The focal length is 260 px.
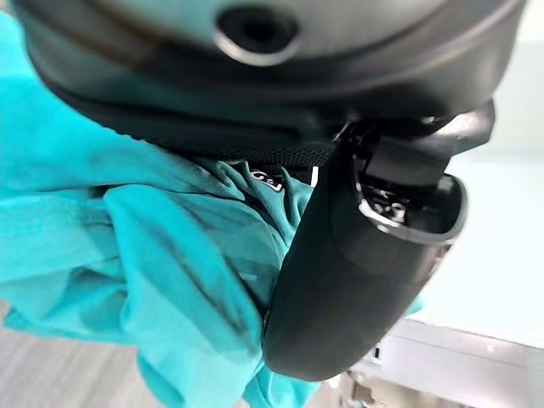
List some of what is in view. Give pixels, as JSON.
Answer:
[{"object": "teal cloth", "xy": [128, 256]}]

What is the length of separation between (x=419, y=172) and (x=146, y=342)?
100 millimetres

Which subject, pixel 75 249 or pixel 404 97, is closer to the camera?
pixel 404 97

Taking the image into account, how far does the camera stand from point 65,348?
0.107 meters

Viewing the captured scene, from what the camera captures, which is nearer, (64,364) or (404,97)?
(404,97)

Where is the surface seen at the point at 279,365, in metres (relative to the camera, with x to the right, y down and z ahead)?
(-0.002, 0.052, 0.088)

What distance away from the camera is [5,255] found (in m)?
0.079

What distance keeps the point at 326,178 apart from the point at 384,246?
0.022 metres

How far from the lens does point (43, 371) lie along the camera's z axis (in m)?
0.101

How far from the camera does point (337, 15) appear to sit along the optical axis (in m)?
0.039

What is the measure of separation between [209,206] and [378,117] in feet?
0.187

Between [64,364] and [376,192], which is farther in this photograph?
[64,364]

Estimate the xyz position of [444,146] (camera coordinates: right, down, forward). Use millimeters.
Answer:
(39, -17, 64)

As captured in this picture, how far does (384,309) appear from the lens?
71 millimetres

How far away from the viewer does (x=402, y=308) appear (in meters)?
0.072

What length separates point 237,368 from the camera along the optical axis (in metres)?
0.092

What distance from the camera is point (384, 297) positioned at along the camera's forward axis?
0.220 feet

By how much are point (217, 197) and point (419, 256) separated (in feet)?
0.208
